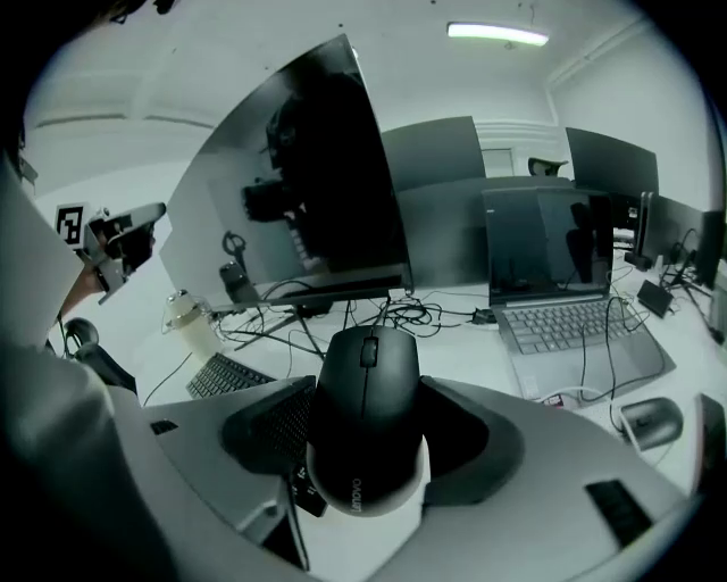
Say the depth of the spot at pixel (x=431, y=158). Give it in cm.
40.7 centimeters
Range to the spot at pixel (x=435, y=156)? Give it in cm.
40.1 centimeters
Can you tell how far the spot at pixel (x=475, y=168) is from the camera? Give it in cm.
37.9 centimeters
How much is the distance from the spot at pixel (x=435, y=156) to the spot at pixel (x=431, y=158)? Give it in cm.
1.5 centimeters
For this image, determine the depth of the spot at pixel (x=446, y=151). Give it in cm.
38.4 centimeters
